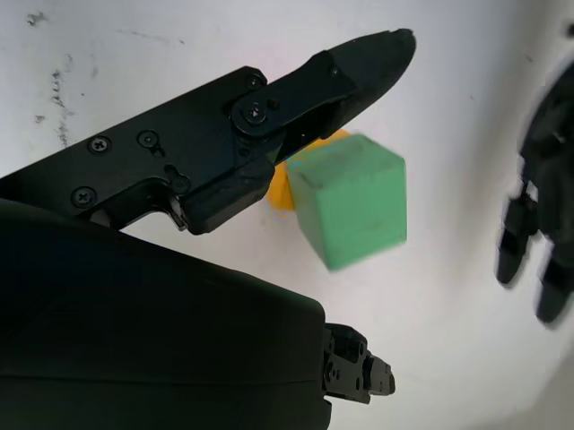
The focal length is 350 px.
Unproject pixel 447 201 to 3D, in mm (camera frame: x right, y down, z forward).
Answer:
(172, -17, 398)

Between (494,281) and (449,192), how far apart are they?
0.707 ft

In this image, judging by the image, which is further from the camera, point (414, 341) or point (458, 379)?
point (458, 379)

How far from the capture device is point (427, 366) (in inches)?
22.60

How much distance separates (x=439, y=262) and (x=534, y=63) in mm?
242

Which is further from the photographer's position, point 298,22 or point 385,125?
point 385,125

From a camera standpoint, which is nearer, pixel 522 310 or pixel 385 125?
pixel 385 125

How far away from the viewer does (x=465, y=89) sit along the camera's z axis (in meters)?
0.330

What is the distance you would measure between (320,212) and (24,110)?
0.207 m

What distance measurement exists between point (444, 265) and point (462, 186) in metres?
0.115

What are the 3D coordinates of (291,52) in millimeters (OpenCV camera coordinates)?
(-2, -123, 264)

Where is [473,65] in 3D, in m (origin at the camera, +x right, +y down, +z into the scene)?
(0.165, -0.138, 0.321)

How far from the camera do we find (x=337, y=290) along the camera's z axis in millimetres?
409

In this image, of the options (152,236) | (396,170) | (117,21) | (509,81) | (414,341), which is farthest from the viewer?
(414,341)

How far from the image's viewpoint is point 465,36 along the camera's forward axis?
30.3 centimetres

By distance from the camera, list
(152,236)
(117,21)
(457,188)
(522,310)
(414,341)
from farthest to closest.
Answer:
(522,310)
(414,341)
(457,188)
(152,236)
(117,21)

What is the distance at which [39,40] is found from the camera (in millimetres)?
211

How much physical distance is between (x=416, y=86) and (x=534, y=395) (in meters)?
0.873

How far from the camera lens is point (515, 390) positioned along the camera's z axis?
766mm

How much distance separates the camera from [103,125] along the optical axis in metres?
0.245

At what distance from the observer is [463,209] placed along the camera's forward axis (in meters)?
0.414

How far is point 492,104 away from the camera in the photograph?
0.350 meters

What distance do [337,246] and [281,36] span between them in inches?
6.68
